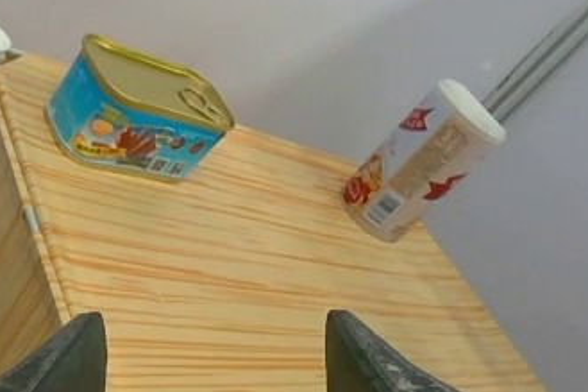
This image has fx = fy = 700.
* **camera range to the blue-labelled rectangular tin (inches):** 14.3
* **true width of the blue-labelled rectangular tin (inches):** 3.7
